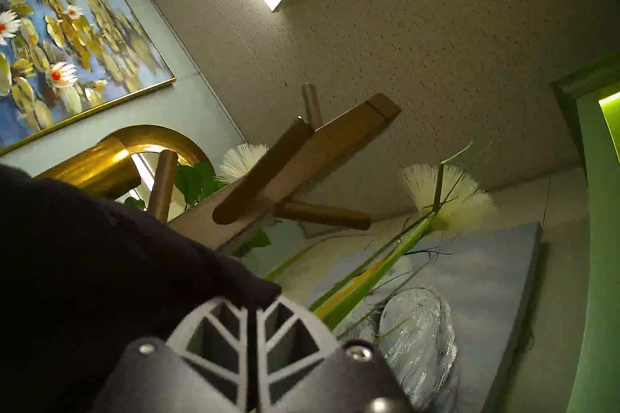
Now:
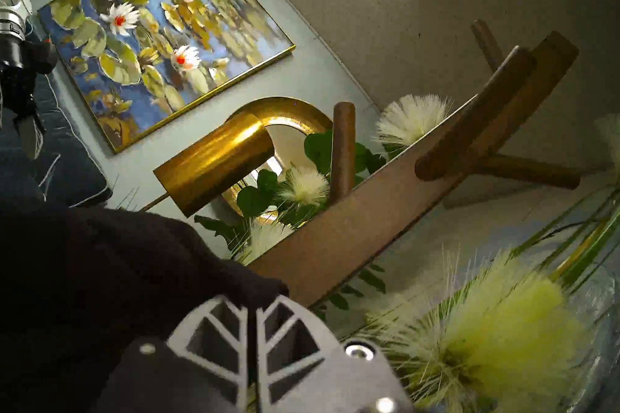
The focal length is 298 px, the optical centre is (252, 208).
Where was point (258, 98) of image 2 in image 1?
[133, 124]
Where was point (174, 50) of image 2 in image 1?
[51, 65]
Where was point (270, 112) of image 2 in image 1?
[142, 140]
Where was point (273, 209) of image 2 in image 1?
hidden
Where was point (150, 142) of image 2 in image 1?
[13, 158]
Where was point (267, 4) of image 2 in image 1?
[153, 33]
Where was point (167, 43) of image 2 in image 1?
[44, 57]
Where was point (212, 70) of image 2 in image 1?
[88, 91]
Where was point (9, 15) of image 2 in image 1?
out of view
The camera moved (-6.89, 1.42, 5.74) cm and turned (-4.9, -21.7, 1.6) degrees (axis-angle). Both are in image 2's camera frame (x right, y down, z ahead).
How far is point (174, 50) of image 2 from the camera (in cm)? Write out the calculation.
Same point in image 1: (51, 65)
Lens distortion: too large to triangulate
Estimated depth ≈ 167.9 cm
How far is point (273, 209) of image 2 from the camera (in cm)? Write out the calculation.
Same point in image 1: hidden, so can't triangulate
Estimated depth ≈ 126.7 cm
